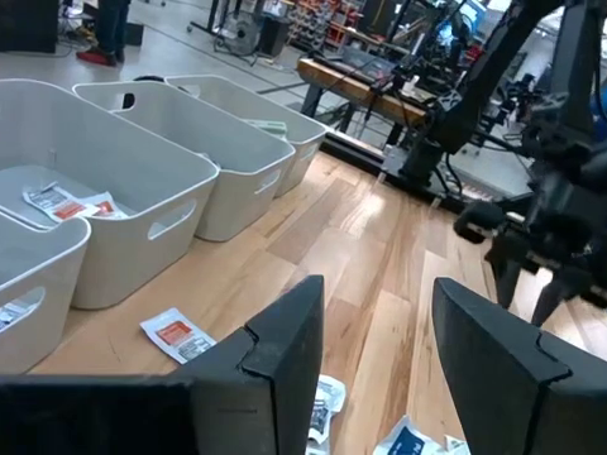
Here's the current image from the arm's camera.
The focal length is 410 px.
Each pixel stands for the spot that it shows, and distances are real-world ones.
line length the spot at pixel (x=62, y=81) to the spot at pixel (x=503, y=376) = 326.0 cm
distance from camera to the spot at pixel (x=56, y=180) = 41.2 cm
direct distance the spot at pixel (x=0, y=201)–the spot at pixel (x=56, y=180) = 5.6 cm
